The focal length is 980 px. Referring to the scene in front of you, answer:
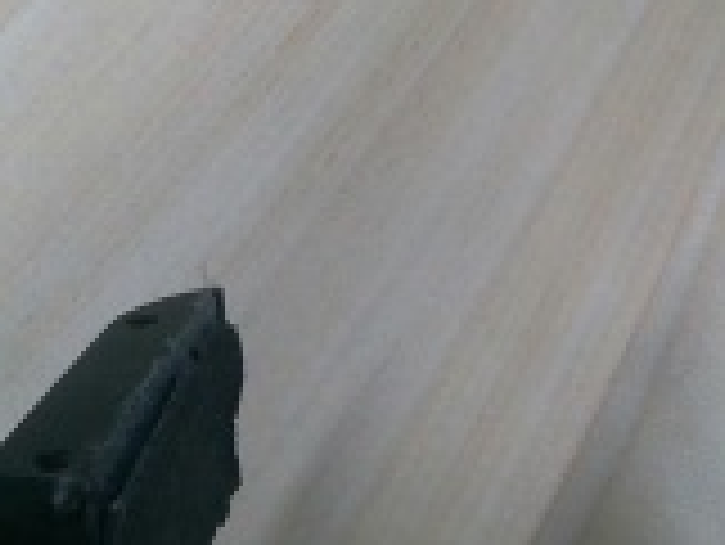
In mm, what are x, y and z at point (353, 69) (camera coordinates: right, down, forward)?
(-1, -31, 151)

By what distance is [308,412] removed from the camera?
0.425ft

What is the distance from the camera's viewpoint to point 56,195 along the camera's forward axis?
142 mm

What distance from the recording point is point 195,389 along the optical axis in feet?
0.282

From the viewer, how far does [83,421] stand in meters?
0.073

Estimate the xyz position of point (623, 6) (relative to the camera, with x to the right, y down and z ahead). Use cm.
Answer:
(4.3, -4.3, 15.6)

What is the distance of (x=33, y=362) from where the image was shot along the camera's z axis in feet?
0.433

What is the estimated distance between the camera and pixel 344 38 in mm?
153

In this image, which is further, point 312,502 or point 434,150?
point 434,150

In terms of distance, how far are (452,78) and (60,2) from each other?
61 millimetres

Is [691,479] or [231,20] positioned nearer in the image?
[691,479]

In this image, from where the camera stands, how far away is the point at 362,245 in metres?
0.139

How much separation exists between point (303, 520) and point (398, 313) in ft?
0.101

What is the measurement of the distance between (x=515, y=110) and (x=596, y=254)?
0.086ft

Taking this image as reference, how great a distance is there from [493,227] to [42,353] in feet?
0.210

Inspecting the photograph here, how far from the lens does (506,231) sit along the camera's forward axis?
0.140 m

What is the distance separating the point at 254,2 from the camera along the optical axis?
0.155 meters

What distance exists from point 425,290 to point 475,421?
0.020m

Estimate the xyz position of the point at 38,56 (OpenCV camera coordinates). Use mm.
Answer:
(-48, -32, 151)

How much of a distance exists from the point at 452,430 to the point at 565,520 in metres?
0.019
